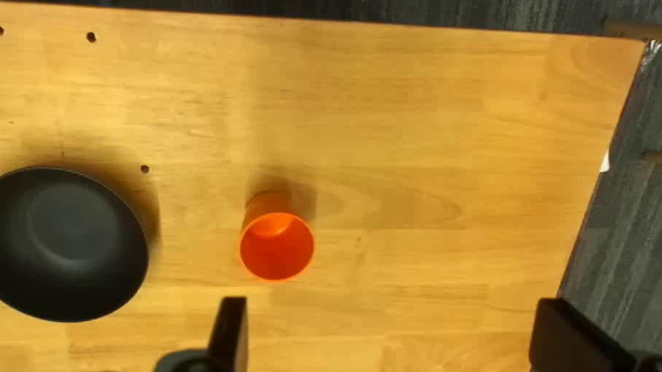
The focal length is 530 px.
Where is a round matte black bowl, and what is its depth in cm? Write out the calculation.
Location: (55, 244)
Endpoints: (32, 316), (79, 173)
Span in the image = sqrt((79 - 32)**2 + (316 - 173)**2) = 151 px
Actual span ~ 15.7 cm
Distance from the camera = focal length * actual span / span in the image = 530 * 15.7 / 151 = 55.1 cm
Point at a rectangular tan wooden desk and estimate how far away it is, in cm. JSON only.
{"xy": [445, 141], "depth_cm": 58.7}
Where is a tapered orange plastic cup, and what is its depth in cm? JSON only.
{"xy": [277, 242], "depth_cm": 59.7}
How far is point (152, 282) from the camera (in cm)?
62.7
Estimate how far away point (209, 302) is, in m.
0.65
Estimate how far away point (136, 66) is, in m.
0.51
